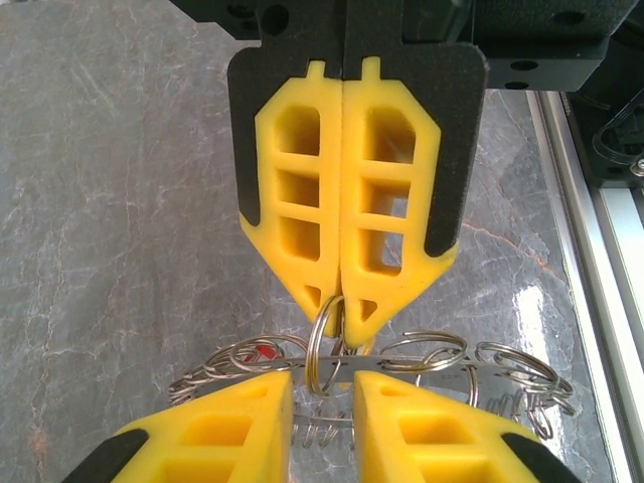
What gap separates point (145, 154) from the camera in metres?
0.392

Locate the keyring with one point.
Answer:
[421,367]

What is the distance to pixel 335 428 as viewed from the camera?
0.244 metres

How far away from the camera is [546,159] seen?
328mm

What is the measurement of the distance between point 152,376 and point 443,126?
0.905ft

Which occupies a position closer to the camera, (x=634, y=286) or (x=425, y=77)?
(x=425, y=77)

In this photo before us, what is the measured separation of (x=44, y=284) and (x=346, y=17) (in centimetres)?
35.6

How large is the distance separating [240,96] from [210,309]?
237mm

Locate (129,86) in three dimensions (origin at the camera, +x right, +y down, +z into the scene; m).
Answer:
(-0.215, -0.179, 0.451)

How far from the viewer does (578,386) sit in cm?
24.3

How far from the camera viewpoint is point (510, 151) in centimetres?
33.6

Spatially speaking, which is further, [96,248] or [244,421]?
[96,248]

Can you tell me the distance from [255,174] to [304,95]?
22 millimetres

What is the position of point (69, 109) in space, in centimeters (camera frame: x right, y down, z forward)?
(-28.0, -15.1, 44.4)

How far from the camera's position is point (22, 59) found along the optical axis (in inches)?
20.00

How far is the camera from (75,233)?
0.353 meters

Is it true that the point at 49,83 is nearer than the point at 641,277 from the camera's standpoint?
No

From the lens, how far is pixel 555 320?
264 millimetres
